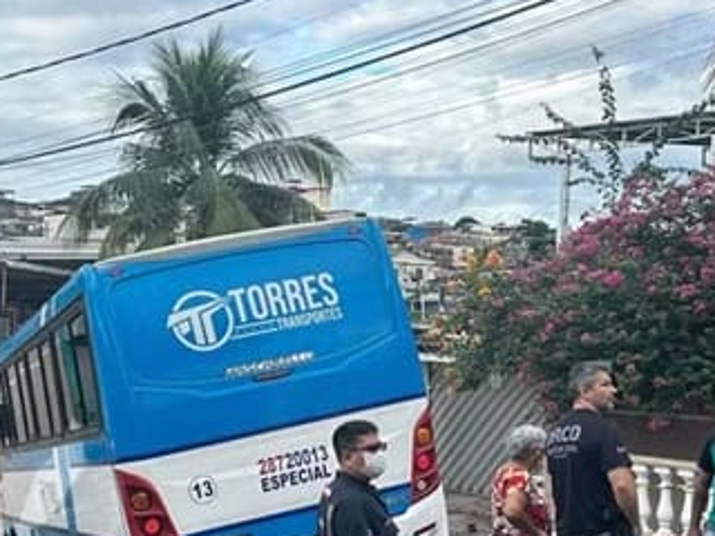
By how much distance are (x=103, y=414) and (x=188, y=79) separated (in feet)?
55.6

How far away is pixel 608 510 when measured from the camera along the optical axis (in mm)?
7296

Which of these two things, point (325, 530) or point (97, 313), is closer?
point (325, 530)

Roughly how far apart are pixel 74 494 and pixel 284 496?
1.86 meters

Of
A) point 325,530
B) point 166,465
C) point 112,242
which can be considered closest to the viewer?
point 325,530

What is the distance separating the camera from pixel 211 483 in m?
9.25

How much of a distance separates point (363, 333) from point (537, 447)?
2.23 m

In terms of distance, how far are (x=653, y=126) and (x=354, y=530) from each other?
18.5 m

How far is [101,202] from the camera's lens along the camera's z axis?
25273mm

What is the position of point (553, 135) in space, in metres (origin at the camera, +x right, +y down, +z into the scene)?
(3.10, -2.10, 25.53)

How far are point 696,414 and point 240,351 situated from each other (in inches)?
285

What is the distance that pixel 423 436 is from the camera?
32.7ft

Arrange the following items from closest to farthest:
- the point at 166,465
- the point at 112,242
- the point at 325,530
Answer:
the point at 325,530 < the point at 166,465 < the point at 112,242

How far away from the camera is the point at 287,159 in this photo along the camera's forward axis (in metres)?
26.0

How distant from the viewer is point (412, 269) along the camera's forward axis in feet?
178

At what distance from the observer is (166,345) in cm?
932

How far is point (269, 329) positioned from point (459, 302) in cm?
806

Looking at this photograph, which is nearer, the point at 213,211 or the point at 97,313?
the point at 97,313

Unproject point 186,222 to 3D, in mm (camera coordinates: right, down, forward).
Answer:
(-2733, -726, 25206)

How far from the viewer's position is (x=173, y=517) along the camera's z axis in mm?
9164

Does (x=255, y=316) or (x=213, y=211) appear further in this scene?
(x=213, y=211)

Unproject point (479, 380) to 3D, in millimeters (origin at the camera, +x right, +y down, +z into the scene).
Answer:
(1302, 1213, 16947)

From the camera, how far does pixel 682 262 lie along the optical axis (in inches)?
596
